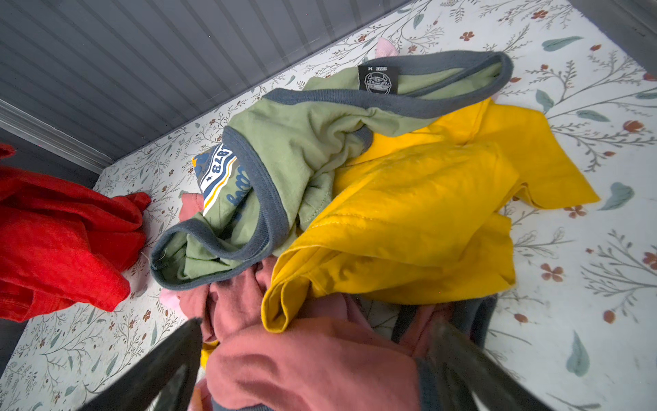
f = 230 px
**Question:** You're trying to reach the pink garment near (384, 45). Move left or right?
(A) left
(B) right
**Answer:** (B)

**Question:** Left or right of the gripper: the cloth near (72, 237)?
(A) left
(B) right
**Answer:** (A)

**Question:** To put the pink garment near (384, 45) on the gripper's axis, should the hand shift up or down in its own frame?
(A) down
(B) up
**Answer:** (B)

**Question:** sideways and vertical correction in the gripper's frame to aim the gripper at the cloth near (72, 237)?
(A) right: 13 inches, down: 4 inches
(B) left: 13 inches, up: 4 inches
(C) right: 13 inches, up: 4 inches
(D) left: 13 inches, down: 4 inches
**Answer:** (D)

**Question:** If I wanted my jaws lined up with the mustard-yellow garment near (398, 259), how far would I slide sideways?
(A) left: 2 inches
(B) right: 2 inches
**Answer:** (B)

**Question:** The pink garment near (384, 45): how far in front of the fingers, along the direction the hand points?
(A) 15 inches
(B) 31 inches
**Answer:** (A)

